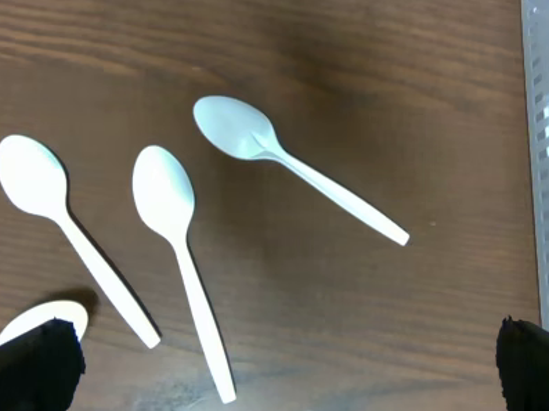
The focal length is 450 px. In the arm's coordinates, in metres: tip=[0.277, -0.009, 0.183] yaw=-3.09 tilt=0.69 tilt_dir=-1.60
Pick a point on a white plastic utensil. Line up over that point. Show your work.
White plastic utensil: pixel (33, 179)
Where the gripper would land: (261, 309)
Gap right in the image ≈ -0.149 m
Gap up in the image ≈ 0.080 m
Image right, in the arm's axes = (cos(yaw), sin(yaw)) = (cos(-3.09), sin(-3.09)) = (-0.999, -0.052)
Image up, in the arm's axes = (-sin(yaw), cos(yaw)) = (0.052, -0.999)
Move = gap right * image right + gap up * image up = -0.149 * (-0.999, -0.052) + 0.080 * (0.052, -0.999) = (0.153, -0.072) m
Target = tip + move = (0.277, -0.009) + (0.153, -0.072) = (0.430, -0.081) m
Length of the move = sqrt(0.153^2 + (-0.072)^2) = 0.169 m
Lined up before the move (within 0.02 m)? 0.169 >= 0.02, so no
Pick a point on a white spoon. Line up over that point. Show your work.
White spoon: pixel (162, 186)
Where the gripper would land: (261, 309)
Gap right in the image ≈ -0.065 m
Gap up in the image ≈ 0.076 m
Image right, in the arm's axes = (cos(yaw), sin(yaw)) = (cos(-3.09), sin(-3.09)) = (-0.999, -0.052)
Image up, in the arm's axes = (-sin(yaw), cos(yaw)) = (0.052, -0.999)
Move = gap right * image right + gap up * image up = -0.065 * (-0.999, -0.052) + 0.076 * (0.052, -0.999) = (0.069, -0.073) m
Target = tip + move = (0.277, -0.009) + (0.069, -0.073) = (0.346, -0.082) m
Length of the move = sqrt(0.069^2 + (-0.073)^2) = 0.100 m
Lined up before the move (within 0.02 m)? 0.100 >= 0.02, so no
